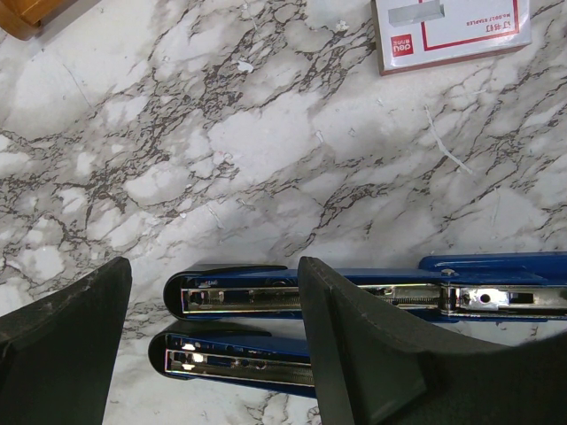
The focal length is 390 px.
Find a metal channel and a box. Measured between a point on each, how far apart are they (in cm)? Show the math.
Metal channel: at (193, 363), depth: about 20.7 cm
Box: at (433, 33), depth: about 18.8 cm
Offset in the image plane: about 20.8 cm
Depth offset = 20.7 - 18.8 = 1.9 cm
Total distance = sqrt(offset in the image plane^2 + depth offset^2) = sqrt(20.8^2 + 1.9^2) = 20.9 cm
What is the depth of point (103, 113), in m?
0.230
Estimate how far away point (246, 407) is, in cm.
23.3
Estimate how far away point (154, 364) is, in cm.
21.1
